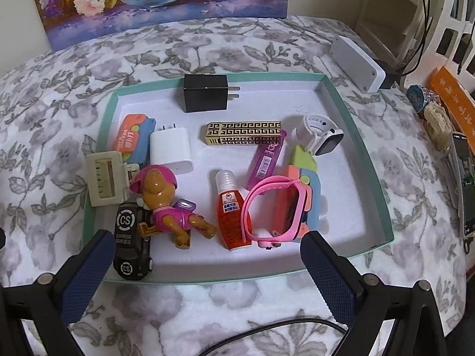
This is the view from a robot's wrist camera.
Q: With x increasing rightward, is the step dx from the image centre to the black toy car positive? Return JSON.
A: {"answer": "no"}
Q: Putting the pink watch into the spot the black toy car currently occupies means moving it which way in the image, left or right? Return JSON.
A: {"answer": "left"}
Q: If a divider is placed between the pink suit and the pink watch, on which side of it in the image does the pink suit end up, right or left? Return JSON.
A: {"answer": "left"}
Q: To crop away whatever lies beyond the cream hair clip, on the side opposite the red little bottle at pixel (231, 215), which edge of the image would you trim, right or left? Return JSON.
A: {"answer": "left"}
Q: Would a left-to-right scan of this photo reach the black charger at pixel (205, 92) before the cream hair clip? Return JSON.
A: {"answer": "no"}
